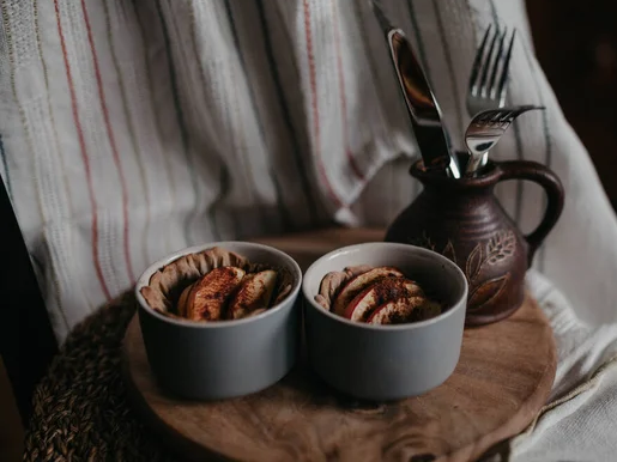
From the viewpoint of this shot, is the baked apple slice at (380, 297) under 70 cm away? Yes or no?
Yes.
Which is closest to the camera between the apple tart at (216, 286) and the jug handle at (551, 196)?
apple tart
Please tell me the depth of the butter knife at (418, 99) as seen from the camera. Measure in cm. Leave out the unit.
56.0
